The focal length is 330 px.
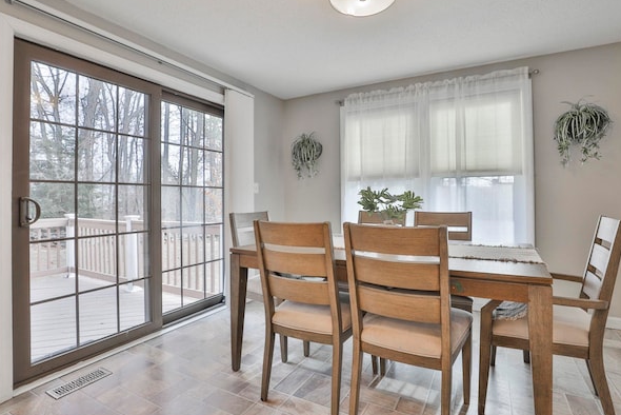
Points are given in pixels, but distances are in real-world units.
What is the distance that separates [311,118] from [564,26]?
8.57 ft

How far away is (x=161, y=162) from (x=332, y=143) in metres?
2.02

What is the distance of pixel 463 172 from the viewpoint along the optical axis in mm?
3255

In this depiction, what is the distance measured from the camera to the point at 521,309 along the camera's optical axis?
1714 millimetres

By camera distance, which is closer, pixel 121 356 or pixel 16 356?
pixel 16 356

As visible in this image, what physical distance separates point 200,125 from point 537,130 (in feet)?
10.6

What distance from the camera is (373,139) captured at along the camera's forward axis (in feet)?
12.2

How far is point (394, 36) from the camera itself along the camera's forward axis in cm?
260

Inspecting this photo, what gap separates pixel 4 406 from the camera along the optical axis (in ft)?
5.93

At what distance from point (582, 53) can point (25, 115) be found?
4.30 m

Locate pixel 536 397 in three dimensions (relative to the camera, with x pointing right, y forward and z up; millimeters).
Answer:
(957, 1388, -804)

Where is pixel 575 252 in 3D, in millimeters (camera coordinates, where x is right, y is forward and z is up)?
(2374, 2904, -399)

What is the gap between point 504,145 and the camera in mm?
3081

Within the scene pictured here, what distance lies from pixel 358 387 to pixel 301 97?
11.6 feet

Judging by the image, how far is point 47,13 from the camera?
6.51 feet

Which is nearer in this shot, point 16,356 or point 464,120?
point 16,356

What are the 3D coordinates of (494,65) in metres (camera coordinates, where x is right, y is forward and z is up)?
(1.81, 3.16, 1.40)

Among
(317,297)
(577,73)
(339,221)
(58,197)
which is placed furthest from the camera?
(339,221)

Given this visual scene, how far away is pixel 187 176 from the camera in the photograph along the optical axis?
10.3 feet

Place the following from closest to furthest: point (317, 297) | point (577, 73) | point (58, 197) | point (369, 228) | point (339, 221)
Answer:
point (369, 228) < point (317, 297) < point (58, 197) < point (577, 73) < point (339, 221)

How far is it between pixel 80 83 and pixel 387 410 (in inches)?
112

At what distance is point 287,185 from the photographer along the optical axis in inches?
172

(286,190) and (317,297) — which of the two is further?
(286,190)
